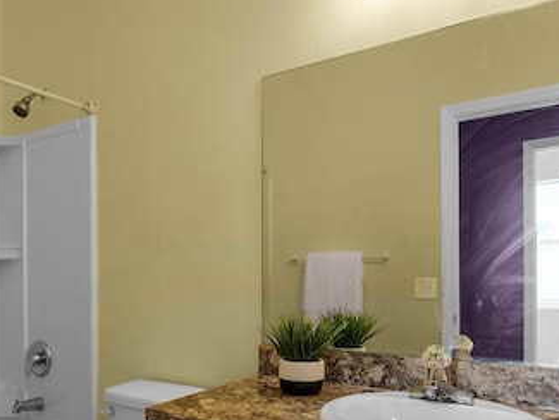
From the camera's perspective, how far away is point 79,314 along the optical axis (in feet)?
7.53

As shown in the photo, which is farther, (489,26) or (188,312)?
(188,312)

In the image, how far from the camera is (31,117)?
2.61 m

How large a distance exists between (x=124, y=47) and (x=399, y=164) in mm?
1324

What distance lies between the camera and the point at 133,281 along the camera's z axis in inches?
85.1

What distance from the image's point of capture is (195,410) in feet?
4.08

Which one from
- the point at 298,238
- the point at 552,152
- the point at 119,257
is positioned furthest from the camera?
the point at 119,257

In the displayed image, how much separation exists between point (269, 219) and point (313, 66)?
0.51m

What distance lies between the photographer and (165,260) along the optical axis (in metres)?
2.07

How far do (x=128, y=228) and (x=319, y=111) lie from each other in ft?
3.12

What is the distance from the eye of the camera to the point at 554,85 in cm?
144

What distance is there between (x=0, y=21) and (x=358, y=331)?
2484mm

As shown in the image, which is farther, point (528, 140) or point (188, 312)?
point (188, 312)

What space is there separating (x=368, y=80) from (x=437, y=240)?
1.71 feet

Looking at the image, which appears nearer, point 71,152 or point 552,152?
point 552,152

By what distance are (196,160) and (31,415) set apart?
151 centimetres

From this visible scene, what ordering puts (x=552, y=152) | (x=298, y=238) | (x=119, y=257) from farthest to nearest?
(x=119, y=257), (x=298, y=238), (x=552, y=152)

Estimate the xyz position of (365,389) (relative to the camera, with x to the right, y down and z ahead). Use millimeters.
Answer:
(242, 516, 1532)

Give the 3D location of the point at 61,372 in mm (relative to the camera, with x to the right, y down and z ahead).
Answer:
(-1001, 743, 2322)

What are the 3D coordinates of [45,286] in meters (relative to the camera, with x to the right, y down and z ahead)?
(-1.11, 0.36, 2.43)

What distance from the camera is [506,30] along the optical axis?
1.51m

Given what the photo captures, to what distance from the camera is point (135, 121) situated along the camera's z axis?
2.22 m

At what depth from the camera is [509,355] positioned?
141cm
